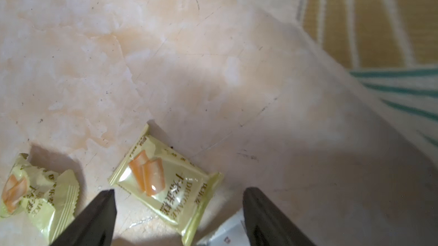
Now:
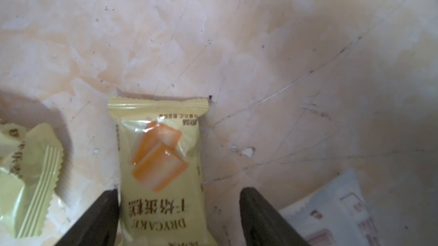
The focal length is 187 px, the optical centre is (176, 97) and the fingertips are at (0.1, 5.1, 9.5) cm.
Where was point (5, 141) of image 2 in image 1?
[46, 182]
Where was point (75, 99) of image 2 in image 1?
[88, 152]
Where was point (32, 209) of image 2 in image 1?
[59, 226]
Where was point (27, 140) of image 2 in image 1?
[58, 181]
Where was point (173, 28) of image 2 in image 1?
[147, 101]
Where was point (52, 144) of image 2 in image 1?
[72, 183]
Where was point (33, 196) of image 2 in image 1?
[60, 217]
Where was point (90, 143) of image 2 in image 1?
[96, 182]
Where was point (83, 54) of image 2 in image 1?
[93, 122]
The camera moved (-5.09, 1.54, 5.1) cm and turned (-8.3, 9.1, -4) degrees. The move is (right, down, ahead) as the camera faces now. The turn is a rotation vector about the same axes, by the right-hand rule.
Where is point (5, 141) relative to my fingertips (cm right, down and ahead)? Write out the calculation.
Same point in image 1: (46, 182)
Lens distortion: small
With the camera's turn undone = (46, 182) rotated by (8.3, -9.1, 4) degrees = (0, 149)
Disparity in y = 149 − 141 = 8 px, too small to triangulate
Depth ≈ 9.1 cm
Right of the camera = (x − centre x) × depth / focal length = (5 − 176) × 9.1 / 187 = -8.3 cm
Down from the camera = (y − centre y) × depth / focal length = (141 − 97) × 9.1 / 187 = 2.1 cm
From the fingertips = (right, down, depth) − fingertips = (-8.3, 2.1, 9.1) − (0.1, 5.1, 9.5) = (-8.4, -3.0, -0.4) cm
Is that point where the fingertips would close? no
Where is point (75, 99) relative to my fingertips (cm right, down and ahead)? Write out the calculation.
Same point in image 1: (88, 152)
Lens distortion: small
With the camera's turn undone = (88, 152) rotated by (8.3, -9.1, 4) degrees = (49, 120)
Disparity in x = 49 − 75 = -26 px
Pixels from centre = 49 − 176 = -127 px
Depth = (focal length × move right − pixels from centre × move ahead) / disparity = (187 × (-5.09) − (-127) × 5.1) / (-26) = (-951.83 − (-647.7)) / (-26) = -304.13 / (-26) = 11.7 cm
Right of the camera = (x − centre x) × depth / focal length = (75 − 176) × 11.7 / 187 = -6.3 cm
Down from the camera = (y − centre y) × depth / focal length = (99 − 97) × 11.7 / 187 = 0.1 cm
From the fingertips = (right, down, depth) − fingertips = (-6.3, 0.1, 11.7) − (0.1, 5.1, 9.5) = (-6.4, -5.0, 2.2) cm
Is that point where the fingertips would close? no
